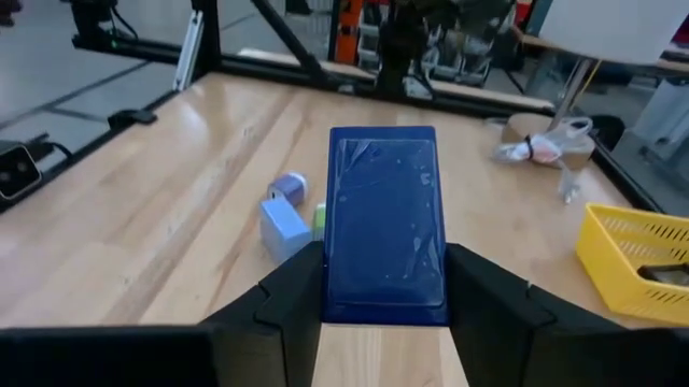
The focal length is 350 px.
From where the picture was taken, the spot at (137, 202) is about 0.368 metres away.
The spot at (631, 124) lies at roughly 3.031 metres from the camera.
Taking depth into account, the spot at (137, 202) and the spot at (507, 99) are 0.712 metres apart.
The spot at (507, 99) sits 0.741 metres from the camera.
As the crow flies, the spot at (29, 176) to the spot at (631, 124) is 3.947 metres.
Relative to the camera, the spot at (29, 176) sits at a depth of 0.350 metres.
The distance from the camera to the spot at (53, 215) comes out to 0.338 metres.
